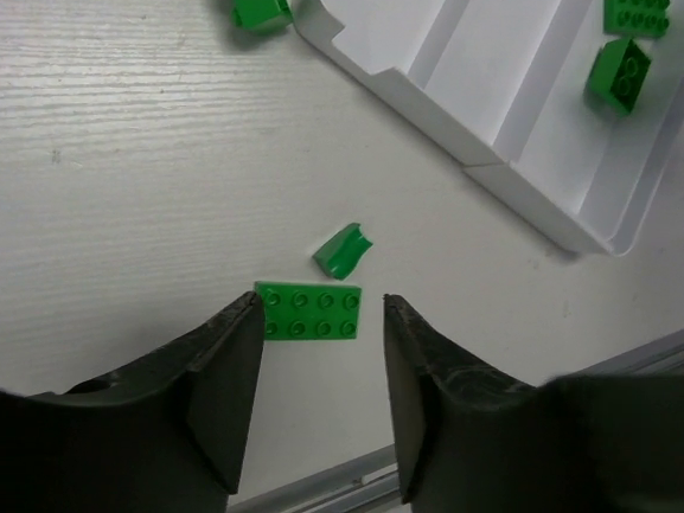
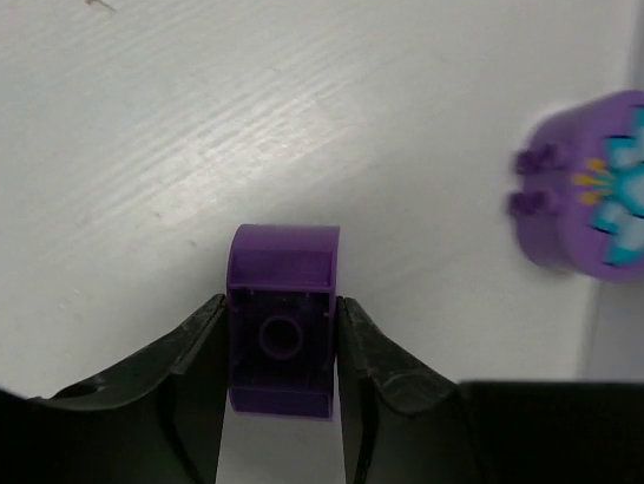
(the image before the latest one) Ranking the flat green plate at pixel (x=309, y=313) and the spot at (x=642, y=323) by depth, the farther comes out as the spot at (x=642, y=323).
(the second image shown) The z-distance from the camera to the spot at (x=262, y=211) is 0.177 metres.
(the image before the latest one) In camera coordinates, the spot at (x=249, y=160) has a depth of 0.249 metres.
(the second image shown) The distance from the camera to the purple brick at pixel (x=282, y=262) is 0.131 metres.
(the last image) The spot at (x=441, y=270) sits 0.189 metres from the camera.
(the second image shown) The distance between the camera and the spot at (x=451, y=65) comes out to 0.185 metres.
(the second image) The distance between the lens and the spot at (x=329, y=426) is 0.186 metres.
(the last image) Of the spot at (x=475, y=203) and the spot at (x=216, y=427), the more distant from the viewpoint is the spot at (x=475, y=203).
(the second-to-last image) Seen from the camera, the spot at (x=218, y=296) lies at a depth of 0.250 metres.
